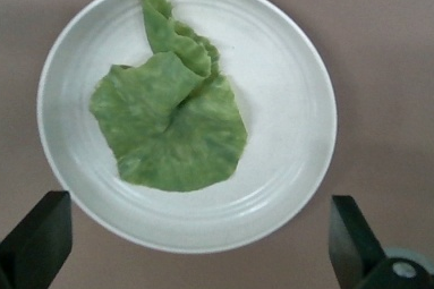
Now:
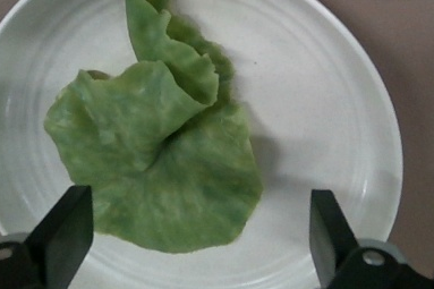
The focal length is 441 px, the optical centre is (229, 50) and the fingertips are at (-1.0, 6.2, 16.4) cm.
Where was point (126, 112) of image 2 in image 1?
[149, 89]
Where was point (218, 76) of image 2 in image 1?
[210, 58]
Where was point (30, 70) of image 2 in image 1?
[76, 70]
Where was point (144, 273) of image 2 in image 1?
[168, 210]
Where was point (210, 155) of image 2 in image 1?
[209, 113]
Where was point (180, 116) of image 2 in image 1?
[187, 87]
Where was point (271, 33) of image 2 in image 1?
[242, 26]
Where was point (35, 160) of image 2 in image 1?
[82, 134]
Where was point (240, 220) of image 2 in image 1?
[234, 160]
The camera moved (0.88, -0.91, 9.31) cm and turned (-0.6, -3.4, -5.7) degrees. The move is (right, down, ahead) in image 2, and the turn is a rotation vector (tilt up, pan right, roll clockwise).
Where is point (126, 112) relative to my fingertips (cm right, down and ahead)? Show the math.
Same point in image 1: (149, 89)
Lens distortion: small
Corrected for the turn = (149, 89) rotated by (0.6, 3.4, 5.7) degrees = (173, 77)
Shift in x = 173 - 126 = 47 px
Pixels from centre = 173 - 229 = -56 px
Depth = (focal length * move right - pixels from centre * move ahead) / shift = (441 * 0.88 - (-56) * 9.31) / 47 = (388.08 - (-521.36)) / 47 = 909.44 / 47 = 19.3 cm
Right of the camera = (x - centre x) * depth / focal length = (126 - 229) * 19.3 / 441 = -4.5 cm
Down from the camera = (y - centre y) * depth / focal length = (112 - 50) * 19.3 / 441 = 2.7 cm
Offset = (right, down, depth) - fingertips = (-4.5, 2.7, 19.3) - (-1.0, 6.2, 16.4) = (-3.5, -3.5, 2.9) cm
Would closing now pinch that exact spot? no
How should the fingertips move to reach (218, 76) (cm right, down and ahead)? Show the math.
Same point in image 1: (210, 58)
Lens distortion: small
Corrected for the turn = (210, 58) rotated by (0.6, 3.4, 5.7) degrees = (236, 53)
Shift in y = 53 - 76 = -23 px
Pixels from centre = 53 - 50 = 3 px
Depth = (focal length * move down - pixels from centre * move ahead) / shift = (441 * (-0.91) - 3 * 9.31) / (-23) = (-401.31 - 27.93) / (-23) = -429.24 / (-23) = 18.7 cm
Right of the camera = (x - centre x) * depth / focal length = (218 - 229) * 18.7 / 441 = -0.5 cm
Down from the camera = (y - centre y) * depth / focal length = (76 - 50) * 18.7 / 441 = 1.1 cm
Offset = (right, down, depth) - fingertips = (-0.5, 1.1, 18.7) - (-1.0, 6.2, 16.4) = (0.5, -5.1, 2.3) cm
Would closing now pinch that exact spot? no
